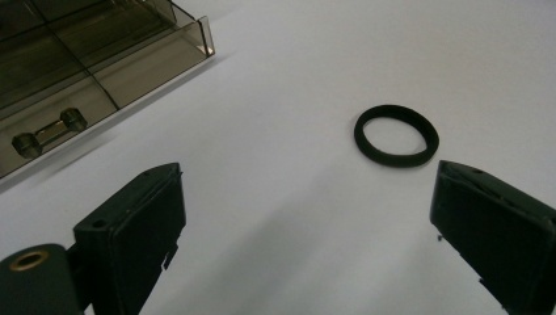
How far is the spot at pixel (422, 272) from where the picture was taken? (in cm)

It's roughly 13.7cm from the lens.

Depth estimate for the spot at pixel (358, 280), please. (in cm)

Its depth is about 13.5cm.

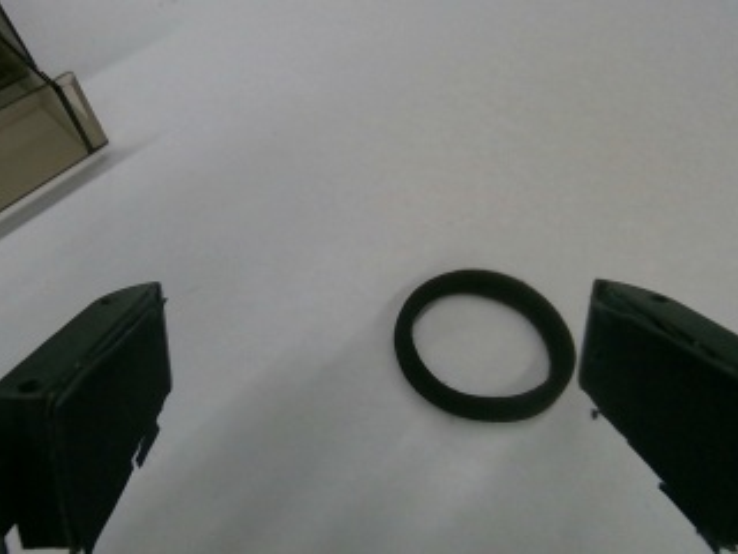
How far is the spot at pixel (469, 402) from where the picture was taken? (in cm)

It's roughly 13.7cm from the lens.

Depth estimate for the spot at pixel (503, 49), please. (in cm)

Its depth is about 21.3cm.

